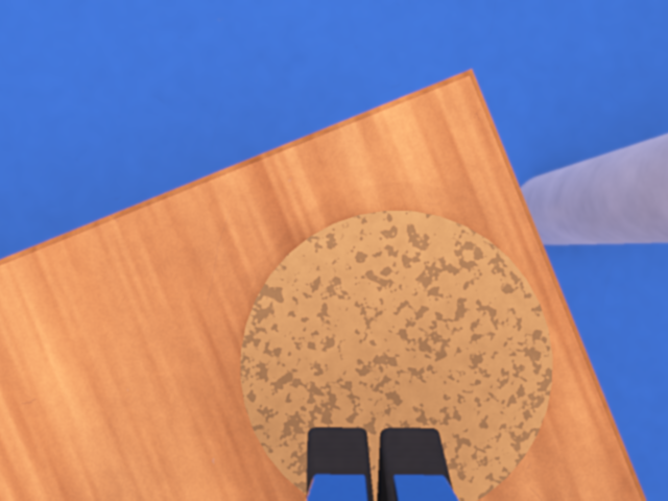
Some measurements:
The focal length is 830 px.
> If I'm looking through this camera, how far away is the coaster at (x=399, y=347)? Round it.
It's 25 cm away.
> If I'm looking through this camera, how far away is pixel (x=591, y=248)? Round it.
It's 107 cm away.
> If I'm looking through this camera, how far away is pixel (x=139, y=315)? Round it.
It's 25 cm away.
